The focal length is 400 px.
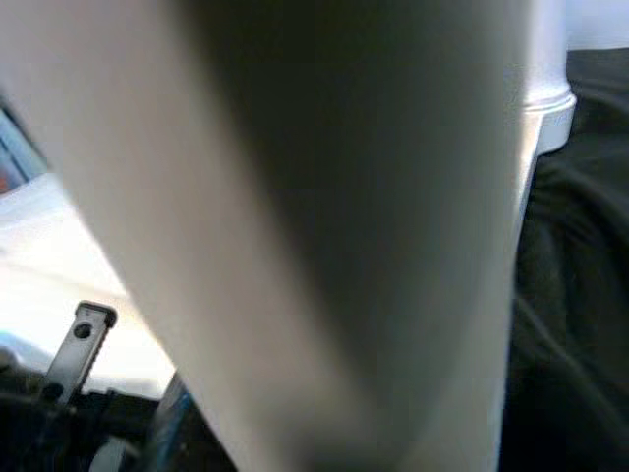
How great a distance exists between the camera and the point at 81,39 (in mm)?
62

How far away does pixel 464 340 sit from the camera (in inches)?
2.41

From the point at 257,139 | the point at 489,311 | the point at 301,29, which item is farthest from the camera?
the point at 489,311

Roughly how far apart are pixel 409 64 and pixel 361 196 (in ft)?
0.057

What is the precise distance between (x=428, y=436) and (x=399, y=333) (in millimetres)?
24

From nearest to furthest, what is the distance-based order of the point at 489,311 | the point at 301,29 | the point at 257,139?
the point at 257,139, the point at 301,29, the point at 489,311

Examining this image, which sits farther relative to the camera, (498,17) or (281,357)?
(498,17)

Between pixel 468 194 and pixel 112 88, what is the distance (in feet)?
0.250

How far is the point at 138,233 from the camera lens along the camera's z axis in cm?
7.1

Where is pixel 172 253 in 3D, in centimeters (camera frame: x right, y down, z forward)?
(-2.4, 0.4, 6.8)

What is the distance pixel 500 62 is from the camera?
0.401 ft

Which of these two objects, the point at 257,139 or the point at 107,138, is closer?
the point at 257,139

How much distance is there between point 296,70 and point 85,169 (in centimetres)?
4.7

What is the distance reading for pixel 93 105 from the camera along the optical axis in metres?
0.065

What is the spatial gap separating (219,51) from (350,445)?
54 mm

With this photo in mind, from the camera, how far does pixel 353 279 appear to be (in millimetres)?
37

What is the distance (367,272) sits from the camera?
0.123ft

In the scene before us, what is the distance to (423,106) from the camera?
43 millimetres

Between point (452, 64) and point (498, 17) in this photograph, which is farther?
point (498, 17)

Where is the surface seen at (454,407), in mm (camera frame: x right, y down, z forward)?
(23, 28, 64)

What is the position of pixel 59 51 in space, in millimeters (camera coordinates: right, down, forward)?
(-41, -29, 64)

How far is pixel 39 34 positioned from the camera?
6.3cm
